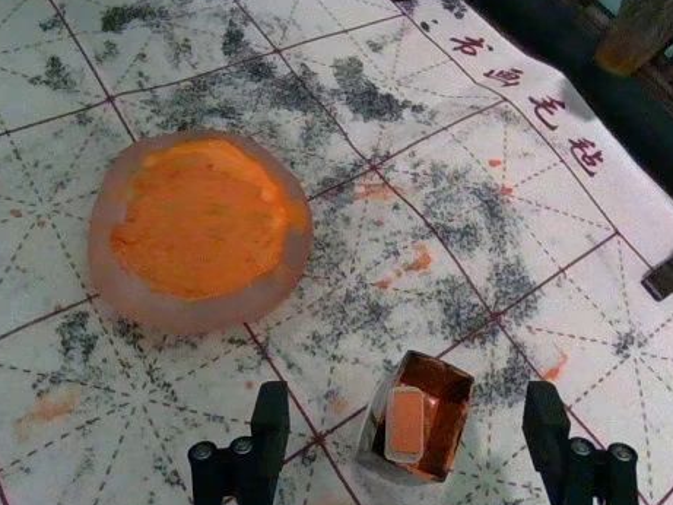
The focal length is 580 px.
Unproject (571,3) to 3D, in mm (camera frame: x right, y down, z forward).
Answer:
(136, -144, 313)

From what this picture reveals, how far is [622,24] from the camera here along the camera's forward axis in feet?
0.861

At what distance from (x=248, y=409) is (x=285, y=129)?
5.84 inches

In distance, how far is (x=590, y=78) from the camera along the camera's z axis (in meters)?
0.362

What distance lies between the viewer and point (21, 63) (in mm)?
302

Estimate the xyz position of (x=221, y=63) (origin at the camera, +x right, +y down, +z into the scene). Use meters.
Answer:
(-0.065, -0.107, 0.325)

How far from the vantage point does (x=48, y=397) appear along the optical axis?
22.4 centimetres

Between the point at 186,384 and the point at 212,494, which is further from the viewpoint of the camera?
the point at 186,384

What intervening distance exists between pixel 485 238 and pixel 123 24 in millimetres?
236

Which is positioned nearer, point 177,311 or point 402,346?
point 177,311

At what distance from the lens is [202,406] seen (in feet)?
0.752

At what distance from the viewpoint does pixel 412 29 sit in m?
0.366

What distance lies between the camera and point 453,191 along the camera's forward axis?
0.294m

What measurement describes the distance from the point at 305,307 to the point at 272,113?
116 mm

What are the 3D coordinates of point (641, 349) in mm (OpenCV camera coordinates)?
(146, 47, 267)

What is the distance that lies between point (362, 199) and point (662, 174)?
0.187 metres

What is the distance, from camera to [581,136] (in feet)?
1.077

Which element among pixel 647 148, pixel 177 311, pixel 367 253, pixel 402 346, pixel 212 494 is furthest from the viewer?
pixel 647 148

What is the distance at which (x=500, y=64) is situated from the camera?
359 millimetres

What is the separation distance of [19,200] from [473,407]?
0.218 meters

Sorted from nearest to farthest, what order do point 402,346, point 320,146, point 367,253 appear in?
point 402,346
point 367,253
point 320,146

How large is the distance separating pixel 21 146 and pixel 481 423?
0.244 metres
